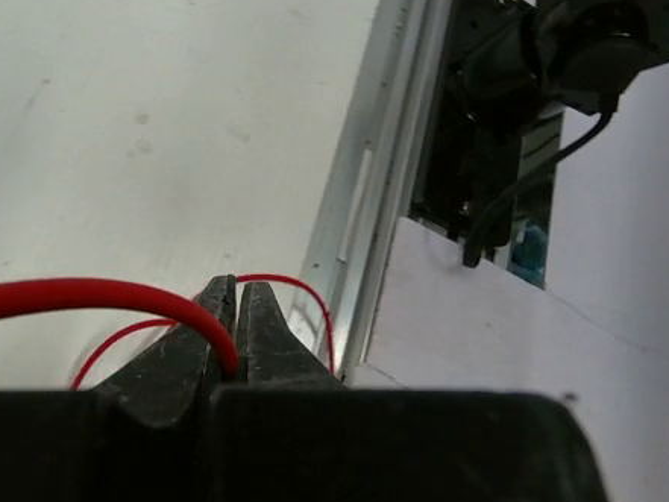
Operator: Camera-to-pixel (363, 187) range? Report lengths in centimetres.
Robot: 35.7 cm
Operator: distance from camera to pixel (469, 290)? Report lengths in centimetres.
Robot: 36.8 cm
Operator: Estimate how far pixel (469, 290) lies from pixel (194, 369) in the physical scene. Report lengths in centimetres.
Robot: 29.8 cm
Operator: Pixel (231, 203) is how far from pixel (193, 354)? Report lengths in centimetres.
Robot: 21.5 cm
